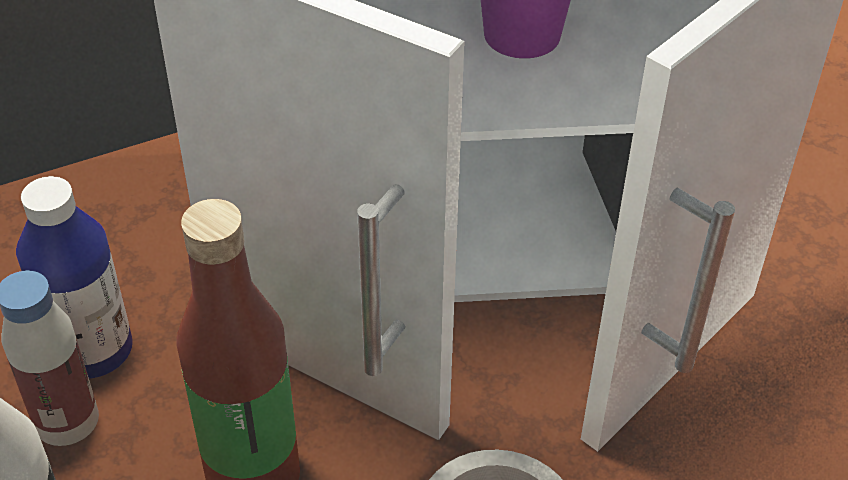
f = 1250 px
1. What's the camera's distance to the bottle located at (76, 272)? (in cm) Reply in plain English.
The distance from the camera to the bottle located at (76, 272) comes out to 77.9cm.
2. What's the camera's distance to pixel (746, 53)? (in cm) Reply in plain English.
The distance from the camera to pixel (746, 53) comes out to 64.5cm.
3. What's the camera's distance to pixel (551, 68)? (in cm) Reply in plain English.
The distance from the camera to pixel (551, 68) comes out to 82.7cm.
